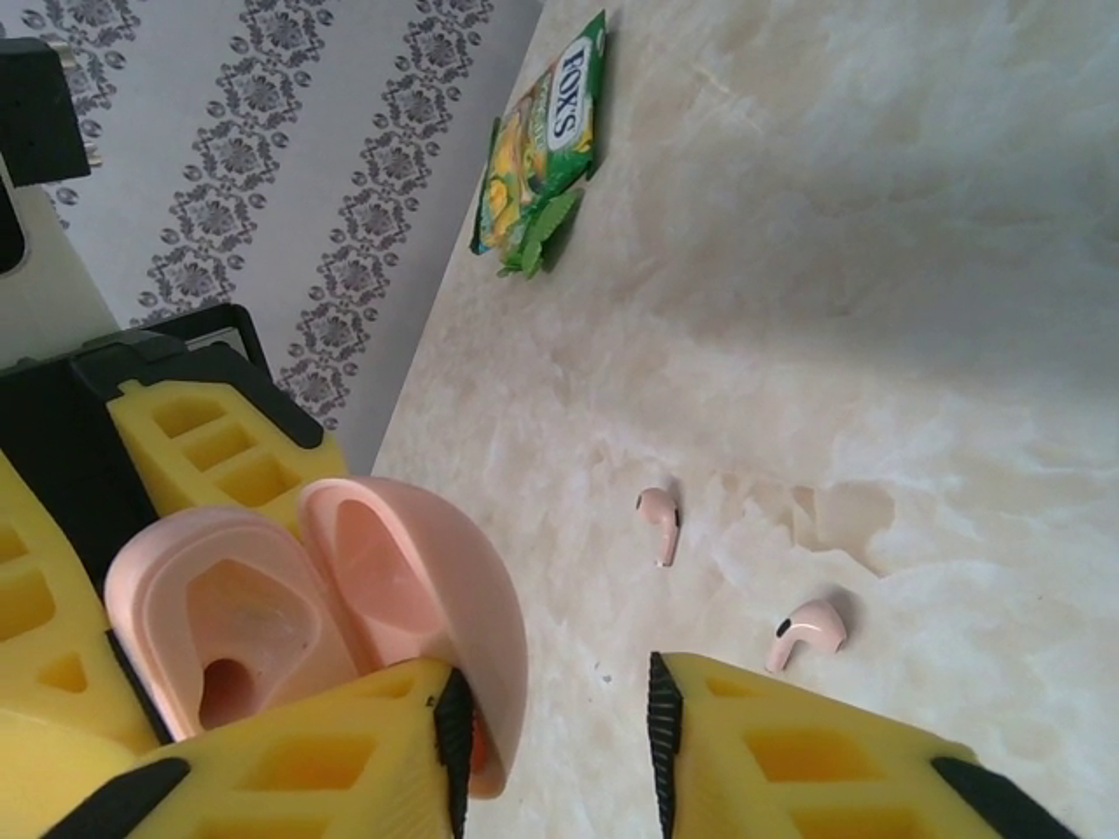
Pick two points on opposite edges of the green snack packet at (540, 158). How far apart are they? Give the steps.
Actual span ≈ 17.5 cm
Edge pixels: (515, 271), (567, 46)
Apparent span = √((567 − 515)² + (271 − 46)²) = 231 px
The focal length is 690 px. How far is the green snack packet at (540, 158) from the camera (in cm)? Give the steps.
Depth = focal length × actual span / apparent span = 690 × 17.5 / 231 = 52.3 cm
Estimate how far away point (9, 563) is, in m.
0.09
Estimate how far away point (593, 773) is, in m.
0.29
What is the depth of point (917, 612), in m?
0.20
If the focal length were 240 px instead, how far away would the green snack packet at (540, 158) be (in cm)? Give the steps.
Depth = focal length × actual span / apparent span = 240 × 17.5 / 231 = 18.2 cm
